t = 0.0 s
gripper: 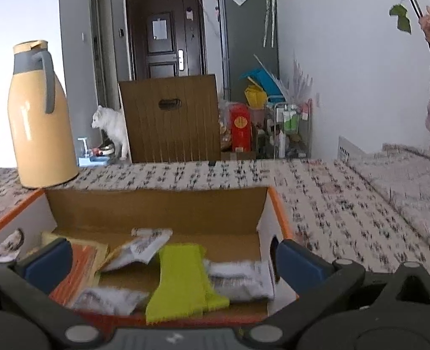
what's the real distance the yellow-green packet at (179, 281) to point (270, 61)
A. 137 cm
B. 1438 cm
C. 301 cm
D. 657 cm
C. 301 cm
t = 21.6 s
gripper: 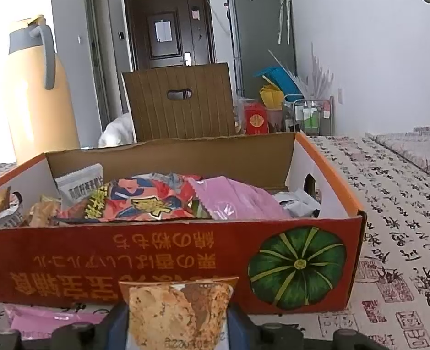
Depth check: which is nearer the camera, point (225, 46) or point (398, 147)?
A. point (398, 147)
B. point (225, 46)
A. point (398, 147)
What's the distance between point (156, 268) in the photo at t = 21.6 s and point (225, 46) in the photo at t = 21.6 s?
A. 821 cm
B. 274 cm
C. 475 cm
C. 475 cm
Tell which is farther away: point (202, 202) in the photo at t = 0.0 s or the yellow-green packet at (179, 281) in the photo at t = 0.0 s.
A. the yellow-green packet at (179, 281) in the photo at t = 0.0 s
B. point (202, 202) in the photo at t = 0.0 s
B. point (202, 202) in the photo at t = 0.0 s
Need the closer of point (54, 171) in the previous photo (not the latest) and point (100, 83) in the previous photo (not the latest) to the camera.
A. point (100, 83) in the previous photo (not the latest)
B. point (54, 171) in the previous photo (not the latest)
B. point (54, 171) in the previous photo (not the latest)
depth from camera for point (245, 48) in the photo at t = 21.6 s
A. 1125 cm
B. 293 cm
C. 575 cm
B. 293 cm
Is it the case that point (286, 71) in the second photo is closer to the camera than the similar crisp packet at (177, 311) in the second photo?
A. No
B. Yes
A. No
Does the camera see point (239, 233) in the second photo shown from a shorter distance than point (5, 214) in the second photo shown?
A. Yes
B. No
A. Yes
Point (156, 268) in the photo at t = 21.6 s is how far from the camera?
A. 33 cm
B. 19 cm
B. 19 cm
